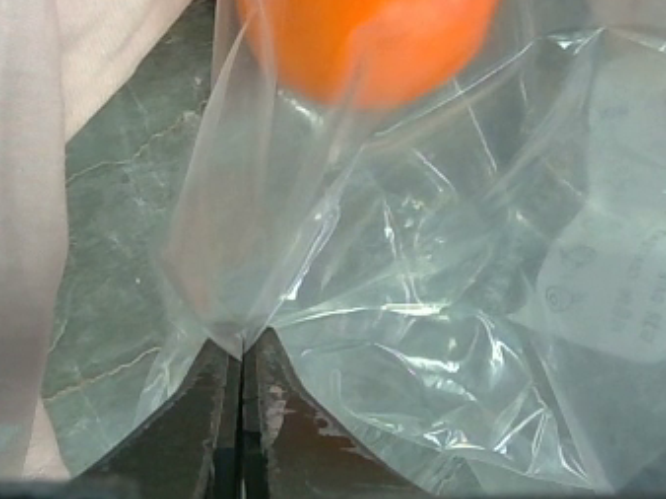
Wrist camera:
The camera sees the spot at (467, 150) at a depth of 24.6 centimetres.
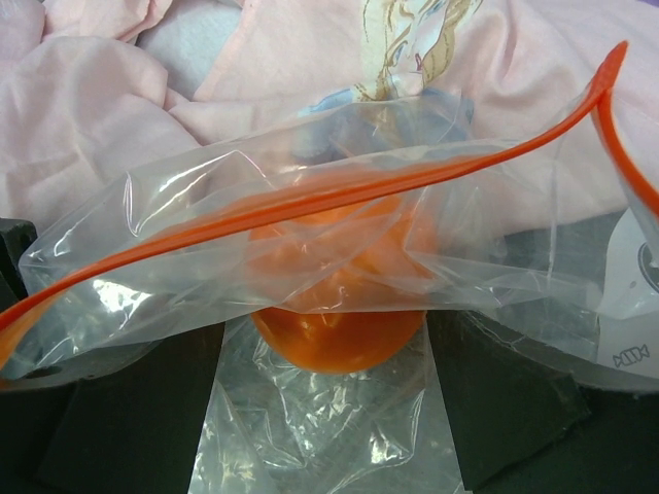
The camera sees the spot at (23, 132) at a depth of 21.5 centimetres.
